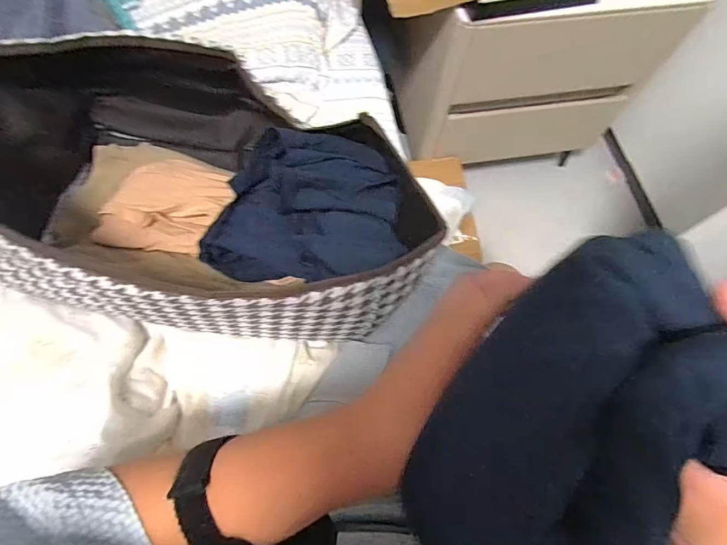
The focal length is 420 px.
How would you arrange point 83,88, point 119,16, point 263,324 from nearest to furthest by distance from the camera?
point 263,324
point 83,88
point 119,16

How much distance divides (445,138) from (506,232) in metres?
0.37

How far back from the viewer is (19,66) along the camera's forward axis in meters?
0.47

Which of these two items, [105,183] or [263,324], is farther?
[105,183]

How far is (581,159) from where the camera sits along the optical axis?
1.26 meters

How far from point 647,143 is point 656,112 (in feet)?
0.27

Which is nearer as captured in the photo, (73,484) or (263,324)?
(73,484)

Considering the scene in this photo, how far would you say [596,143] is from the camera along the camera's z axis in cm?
122.7

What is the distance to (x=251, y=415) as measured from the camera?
416 mm

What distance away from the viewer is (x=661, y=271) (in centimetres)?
19.2

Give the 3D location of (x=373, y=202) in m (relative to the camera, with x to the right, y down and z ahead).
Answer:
(0.011, -0.081, 0.493)

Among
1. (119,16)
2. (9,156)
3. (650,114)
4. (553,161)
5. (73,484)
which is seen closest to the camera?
(73,484)

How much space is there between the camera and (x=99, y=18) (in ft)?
1.92

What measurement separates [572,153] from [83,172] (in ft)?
4.05

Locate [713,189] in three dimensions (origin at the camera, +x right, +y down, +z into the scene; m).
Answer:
(0.897, -0.213, 1.090)

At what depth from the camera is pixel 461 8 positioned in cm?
70.7

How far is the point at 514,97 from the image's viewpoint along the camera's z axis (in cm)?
96.8

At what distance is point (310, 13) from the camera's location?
666mm

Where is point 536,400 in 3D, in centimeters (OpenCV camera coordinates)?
(8.5, 6.3, 20.8)

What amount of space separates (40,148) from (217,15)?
0.33 meters

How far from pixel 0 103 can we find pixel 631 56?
108.5 centimetres

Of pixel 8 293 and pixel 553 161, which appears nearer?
pixel 8 293
